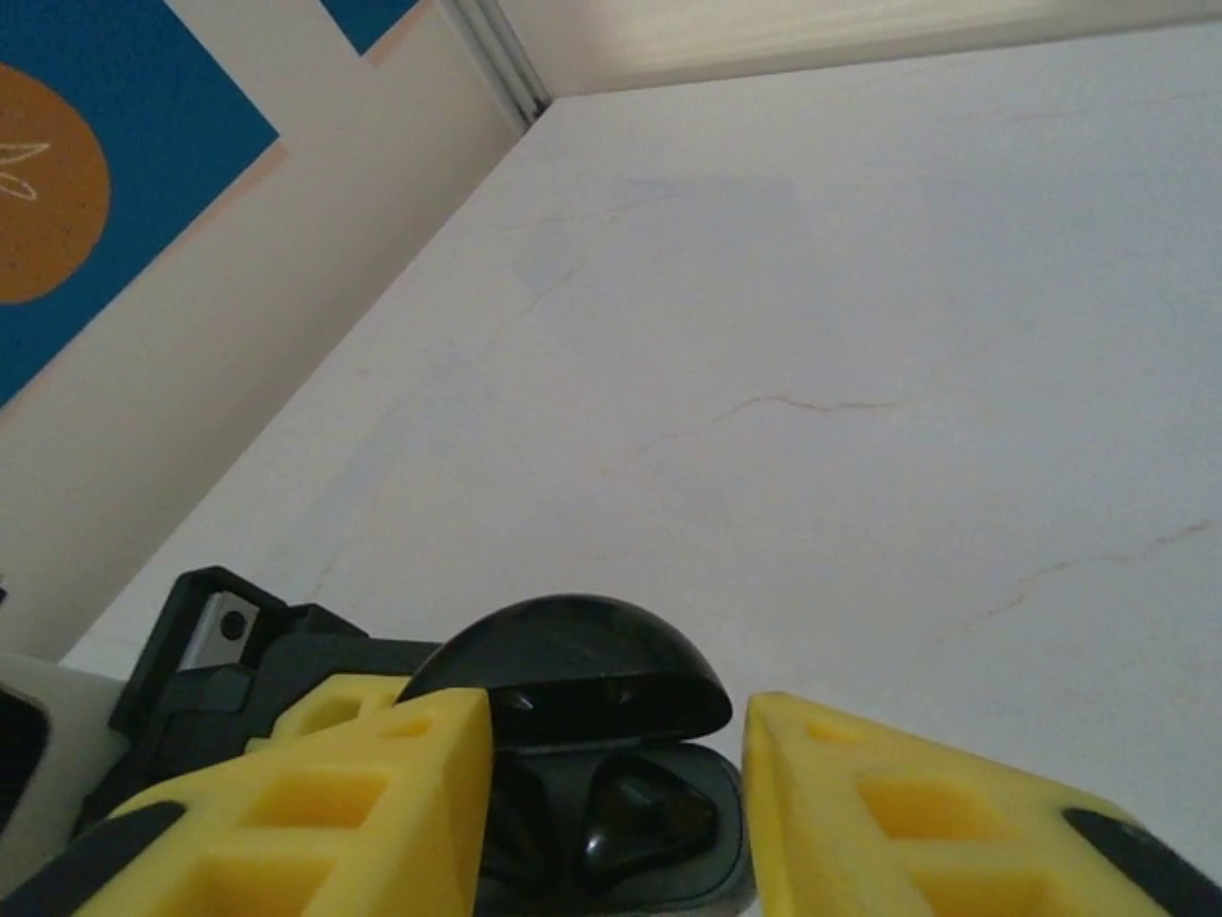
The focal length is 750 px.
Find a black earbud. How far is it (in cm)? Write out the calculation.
Position in the image: (650, 822)
Opposite edges: (585, 821), (718, 821)
Size in pixels = 718 - 585 = 133 px
Actual size ~ 1.6 cm
Distance = focal length * actual size / size in pixels = 750 * 1.6 / 133 = 9.0 cm
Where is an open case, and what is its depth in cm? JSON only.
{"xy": [573, 669], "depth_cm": 9.2}
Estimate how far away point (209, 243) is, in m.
0.614
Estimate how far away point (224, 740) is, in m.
0.127
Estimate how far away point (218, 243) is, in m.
0.620
